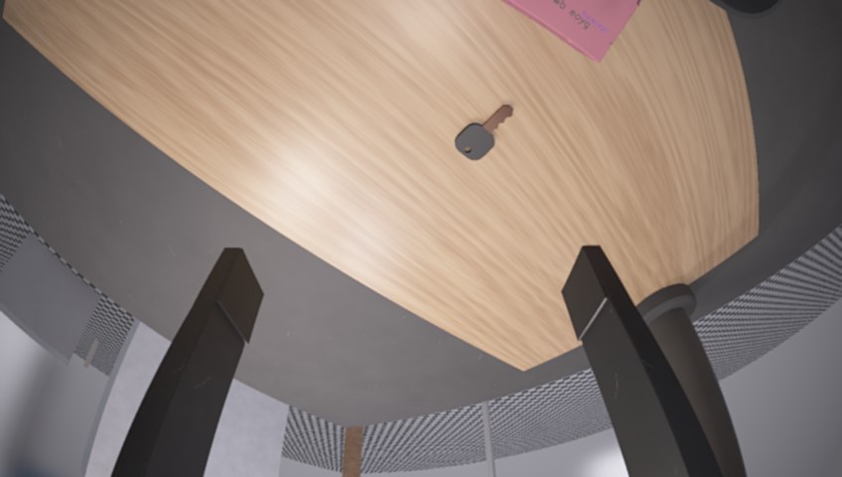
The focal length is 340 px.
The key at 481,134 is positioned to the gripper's right.
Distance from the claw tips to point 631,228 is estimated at 21.8 cm.
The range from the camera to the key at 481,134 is 18.7 cm.
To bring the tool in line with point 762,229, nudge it right.
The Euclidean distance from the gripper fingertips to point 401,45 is 11.9 cm.
